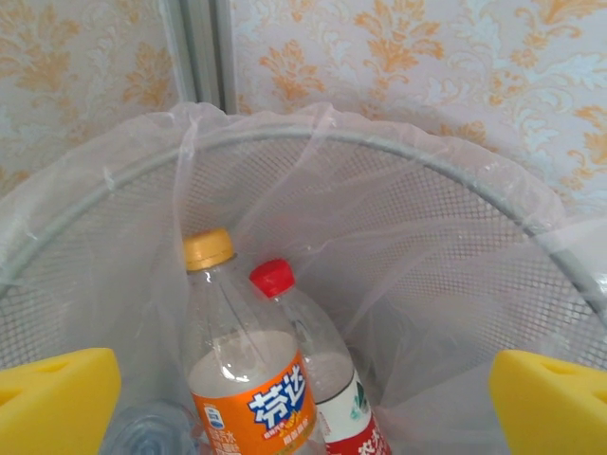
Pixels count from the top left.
Query: Depth to the red-capped bottle at (318, 374), please. No need to be exact.
Result: Approximately 28 centimeters.
Query: Tell which is farther away: the spot at pixel (474, 243) or the spot at pixel (431, 49).
Result: I'd go with the spot at pixel (431, 49).
Query: Measure the spot at pixel (498, 82) to the spot at pixel (574, 57), straight line. No need to be exact.
Result: Just about 4 centimeters.
Query: Which would the camera see as farther away: the orange-labelled bottle at (251, 403) or the spot at pixel (505, 409)?
Result: The orange-labelled bottle at (251, 403) is deeper.
Query: Camera distance of the spot at pixel (574, 57)? No need to be exact.
Result: Maybe 19 centimeters.
Query: How far off is the spot at pixel (602, 287) from whoever took this picture? No need to be exact.
Result: Its depth is about 15 centimeters.
Query: Work out how far the spot at pixel (498, 82) is from the camera's viewpoint. No need to be exact.
Result: Looks like 22 centimeters.
Query: I'd like the distance from the camera to the spot at pixel (358, 214). No need to be exact.
Result: Approximately 23 centimeters.
